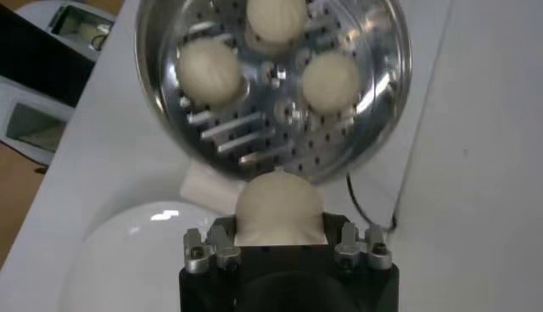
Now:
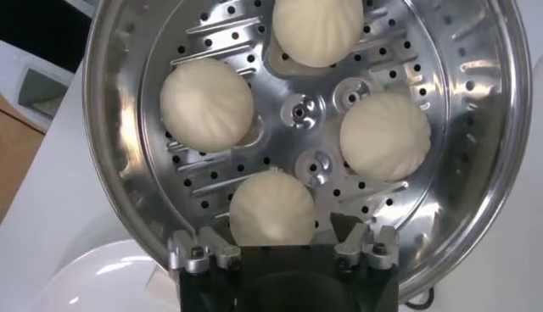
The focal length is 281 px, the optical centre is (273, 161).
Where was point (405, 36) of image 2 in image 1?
[336, 19]
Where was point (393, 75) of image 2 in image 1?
[332, 45]
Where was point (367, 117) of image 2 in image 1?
[316, 65]
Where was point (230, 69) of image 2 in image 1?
[223, 47]
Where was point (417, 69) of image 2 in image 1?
[347, 39]
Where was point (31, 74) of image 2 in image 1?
[19, 108]
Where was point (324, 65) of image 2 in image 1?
[284, 41]
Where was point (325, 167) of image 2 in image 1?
[295, 109]
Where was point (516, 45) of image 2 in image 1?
[394, 11]
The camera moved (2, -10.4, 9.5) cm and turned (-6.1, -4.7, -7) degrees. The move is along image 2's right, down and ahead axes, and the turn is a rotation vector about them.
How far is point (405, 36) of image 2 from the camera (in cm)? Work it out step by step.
Same point in image 1: (336, 19)
Lens distortion: small
Corrected for the turn = (336, 19) rotated by (6.1, 4.7, 7) degrees = (386, -14)
Disparity in y = -14 - 36 = -50 px
Pixels from centre = -14 - 161 = -175 px
Depth = (focal length * move down - pixels from centre * move ahead) / disparity = (281 * (-10.4) - (-175) * 9.5) / (-50) = (-2922.4 - (-1662.5)) / (-50) = -1259.9 / (-50) = 25.2 cm
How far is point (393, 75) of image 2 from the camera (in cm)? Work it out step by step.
Same point in image 1: (332, 45)
Lens distortion: small
Corrected for the turn = (332, 45) rotated by (6.1, 4.7, 7) degrees = (377, 15)
Disparity in y = 15 - 75 = -60 px
Pixels from centre = 15 - 161 = -146 px
Depth = (focal length * move down - pixels from centre * move ahead) / disparity = (281 * (-10.4) - (-146) * 9.5) / (-60) = (-2922.4 - (-1387)) / (-60) = -1535.4 / (-60) = 25.6 cm
